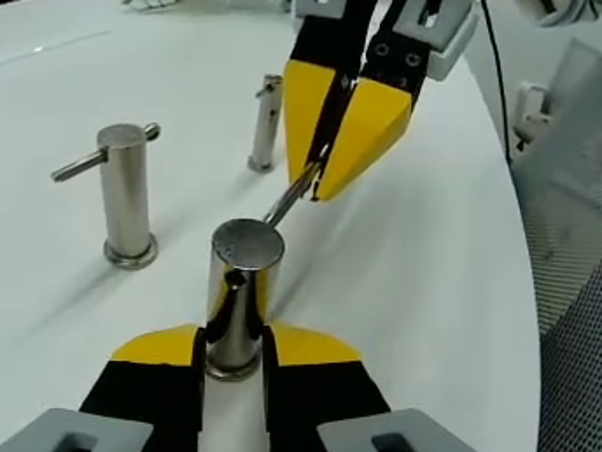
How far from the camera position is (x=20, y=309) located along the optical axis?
0.404 ft

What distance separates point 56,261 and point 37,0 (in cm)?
96.6

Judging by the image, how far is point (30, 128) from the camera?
0.221 metres

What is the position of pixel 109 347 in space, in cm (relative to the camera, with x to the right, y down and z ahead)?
(-7.2, 5.1, 12.7)

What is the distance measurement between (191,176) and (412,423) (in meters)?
0.196

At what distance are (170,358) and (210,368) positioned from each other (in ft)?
0.154

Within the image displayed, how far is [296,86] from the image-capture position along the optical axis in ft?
0.436

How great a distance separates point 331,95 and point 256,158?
0.376 feet

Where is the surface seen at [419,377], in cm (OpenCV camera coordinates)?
(5.4, 6.7, 14.9)

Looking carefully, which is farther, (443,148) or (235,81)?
(235,81)

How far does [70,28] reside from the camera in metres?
0.454

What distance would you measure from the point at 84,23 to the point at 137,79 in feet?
1.044

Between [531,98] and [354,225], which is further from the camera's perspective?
[531,98]

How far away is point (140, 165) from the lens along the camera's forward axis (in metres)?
0.134

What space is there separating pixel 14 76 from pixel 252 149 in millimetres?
297

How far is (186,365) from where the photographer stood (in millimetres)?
85

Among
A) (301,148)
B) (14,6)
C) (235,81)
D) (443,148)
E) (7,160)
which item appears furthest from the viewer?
(14,6)

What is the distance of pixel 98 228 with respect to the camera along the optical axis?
0.171 metres

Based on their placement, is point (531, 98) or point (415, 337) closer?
point (415, 337)

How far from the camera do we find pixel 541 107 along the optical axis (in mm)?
1643

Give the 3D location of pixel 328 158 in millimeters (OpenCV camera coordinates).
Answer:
(10, -25, 136)

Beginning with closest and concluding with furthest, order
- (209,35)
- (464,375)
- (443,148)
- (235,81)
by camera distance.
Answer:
(464,375) < (443,148) < (235,81) < (209,35)

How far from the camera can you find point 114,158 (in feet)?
0.403
